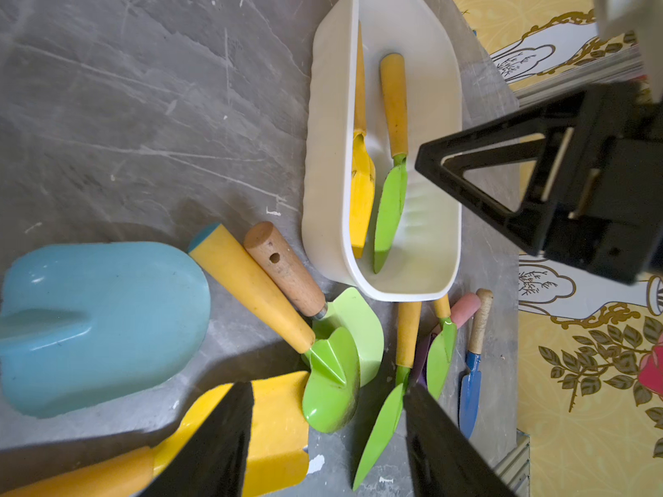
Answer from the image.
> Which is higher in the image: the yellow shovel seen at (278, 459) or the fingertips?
the fingertips
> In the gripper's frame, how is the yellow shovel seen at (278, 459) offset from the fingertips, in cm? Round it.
left: 3 cm, down: 12 cm, forward: 4 cm
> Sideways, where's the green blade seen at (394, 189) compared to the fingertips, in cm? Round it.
right: 7 cm
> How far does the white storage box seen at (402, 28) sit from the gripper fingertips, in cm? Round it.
about 30 cm
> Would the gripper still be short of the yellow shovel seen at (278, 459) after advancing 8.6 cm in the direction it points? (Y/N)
N
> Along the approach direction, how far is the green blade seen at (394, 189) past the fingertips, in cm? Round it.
about 19 cm
